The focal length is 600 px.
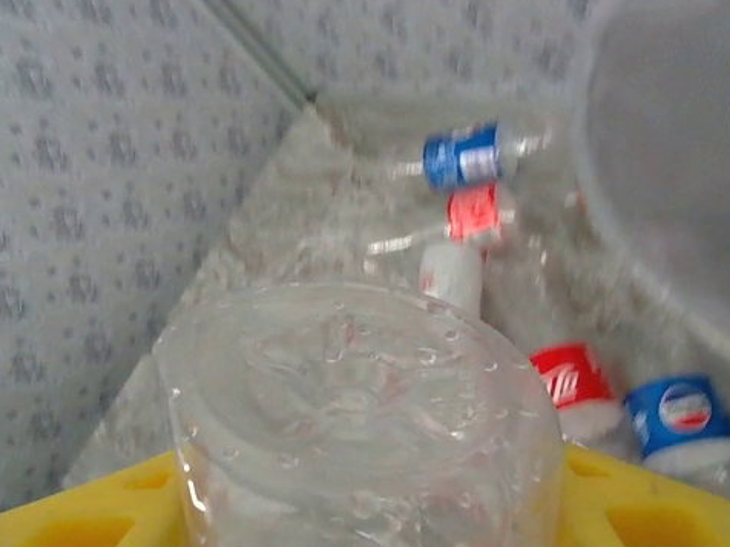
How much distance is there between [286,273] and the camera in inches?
28.05

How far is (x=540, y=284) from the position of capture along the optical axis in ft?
1.711

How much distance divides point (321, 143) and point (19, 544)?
0.771 meters

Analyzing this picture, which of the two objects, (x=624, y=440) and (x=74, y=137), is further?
(x=74, y=137)

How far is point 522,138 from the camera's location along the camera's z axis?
0.567 meters

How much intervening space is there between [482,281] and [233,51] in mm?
535

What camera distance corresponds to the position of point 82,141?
721mm

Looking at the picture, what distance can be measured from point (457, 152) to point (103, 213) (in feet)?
1.530

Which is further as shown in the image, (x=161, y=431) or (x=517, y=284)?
(x=161, y=431)

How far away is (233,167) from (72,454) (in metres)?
0.454

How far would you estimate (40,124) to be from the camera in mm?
685

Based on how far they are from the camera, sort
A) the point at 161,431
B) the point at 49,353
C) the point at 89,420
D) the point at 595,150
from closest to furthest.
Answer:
the point at 595,150 < the point at 161,431 < the point at 49,353 < the point at 89,420

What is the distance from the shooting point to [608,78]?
0.231 meters

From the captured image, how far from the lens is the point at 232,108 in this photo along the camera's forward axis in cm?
85.6

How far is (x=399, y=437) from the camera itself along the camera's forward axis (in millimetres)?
77

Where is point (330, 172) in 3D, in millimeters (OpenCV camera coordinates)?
(-44, -130, 763)

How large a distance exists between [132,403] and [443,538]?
752 millimetres

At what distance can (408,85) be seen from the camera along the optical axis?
0.769 m

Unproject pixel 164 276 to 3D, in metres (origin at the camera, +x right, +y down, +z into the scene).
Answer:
(-0.282, 0.004, 0.842)

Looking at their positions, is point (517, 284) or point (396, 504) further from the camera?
point (517, 284)

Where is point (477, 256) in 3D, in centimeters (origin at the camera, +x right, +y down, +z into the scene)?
(9.9, -1.5, 52.7)

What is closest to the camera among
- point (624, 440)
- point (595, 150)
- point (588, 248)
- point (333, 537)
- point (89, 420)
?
point (333, 537)
